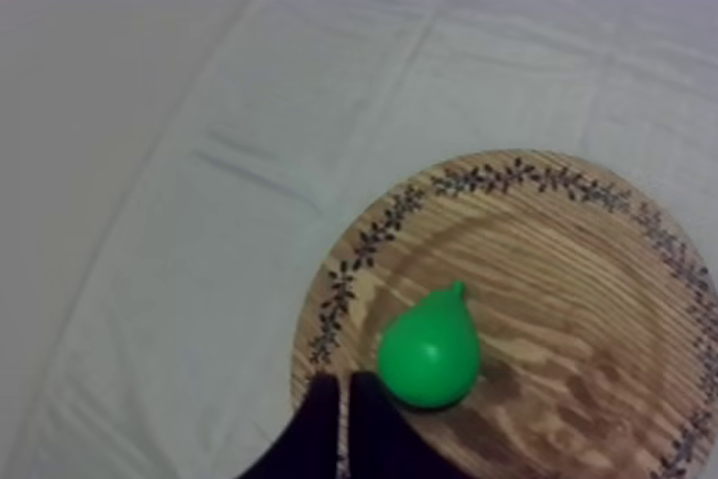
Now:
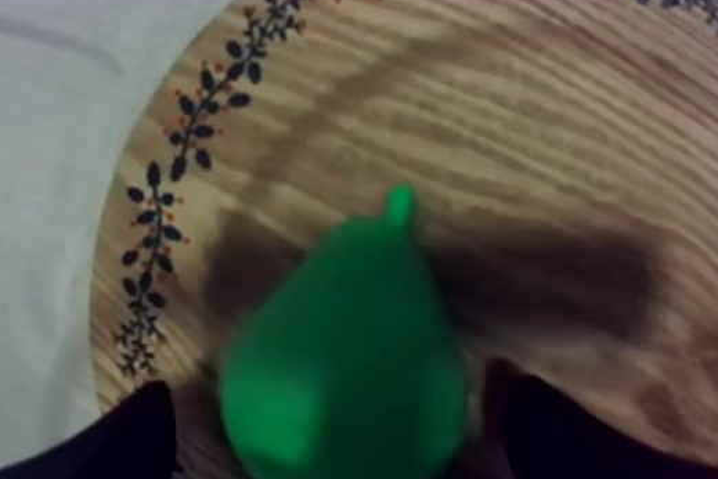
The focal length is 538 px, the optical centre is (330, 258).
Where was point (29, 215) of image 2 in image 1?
[255, 282]
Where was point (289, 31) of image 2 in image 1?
[414, 208]
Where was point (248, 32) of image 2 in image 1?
[395, 206]
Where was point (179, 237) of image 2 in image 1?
[353, 297]
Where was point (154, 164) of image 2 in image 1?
[344, 261]
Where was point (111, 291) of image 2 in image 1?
[312, 320]
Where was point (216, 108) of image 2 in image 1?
[378, 240]
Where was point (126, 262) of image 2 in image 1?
[323, 306]
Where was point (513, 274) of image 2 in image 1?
[505, 321]
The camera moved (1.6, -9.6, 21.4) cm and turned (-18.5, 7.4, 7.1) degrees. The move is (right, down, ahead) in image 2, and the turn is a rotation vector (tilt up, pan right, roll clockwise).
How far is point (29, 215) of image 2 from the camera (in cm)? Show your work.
In image 1: (255, 282)
Lens distortion: too large to triangulate
Depth by eye ≈ 23.5 cm
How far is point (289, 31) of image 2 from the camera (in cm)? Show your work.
In image 1: (414, 208)
Lens distortion: too large to triangulate
Depth by eye ≈ 18.3 cm
